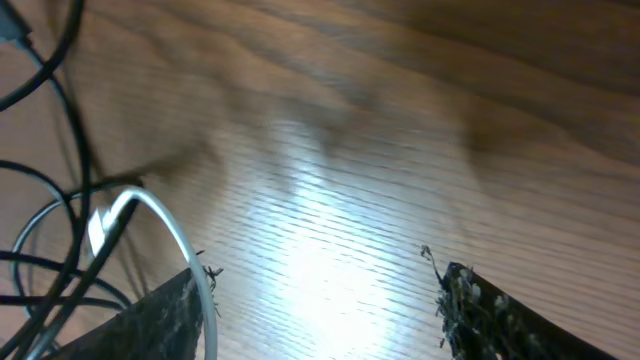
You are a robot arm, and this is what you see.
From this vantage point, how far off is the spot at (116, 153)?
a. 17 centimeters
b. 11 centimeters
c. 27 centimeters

a. 17 centimeters

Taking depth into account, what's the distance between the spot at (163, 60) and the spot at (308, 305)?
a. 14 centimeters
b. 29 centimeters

a. 14 centimeters

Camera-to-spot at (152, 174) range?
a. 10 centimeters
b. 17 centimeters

b. 17 centimeters

